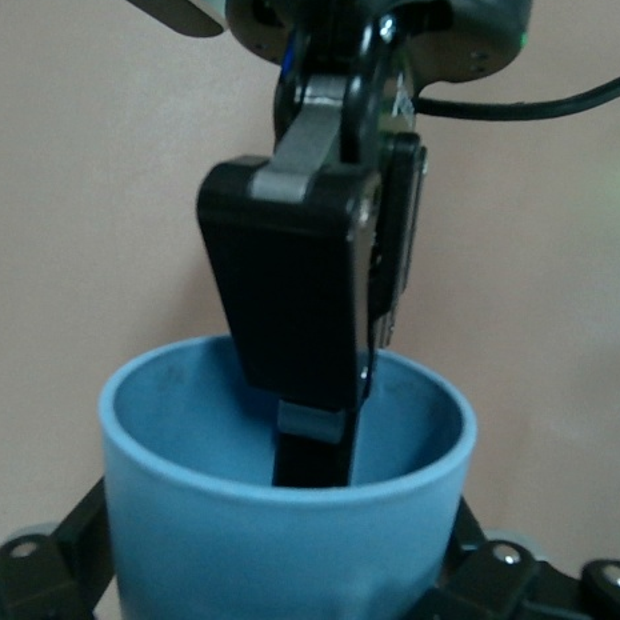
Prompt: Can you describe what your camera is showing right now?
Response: A light blue, round, open-topped container fills the lower part of the view, with black jointed gripper parts on either side of it. A black robotic gripper comes down from above and reaches inside the container. The background is a plain beige-pink surface, and a black cable runs off to the right.

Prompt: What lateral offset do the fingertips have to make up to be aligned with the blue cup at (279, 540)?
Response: Right by 0.5 cm

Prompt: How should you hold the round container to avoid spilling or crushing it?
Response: Keep it upright, gripping the sides gently.

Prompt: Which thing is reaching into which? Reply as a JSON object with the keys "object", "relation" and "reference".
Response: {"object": "black robotic gripper", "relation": "in", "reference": "light blue container"}

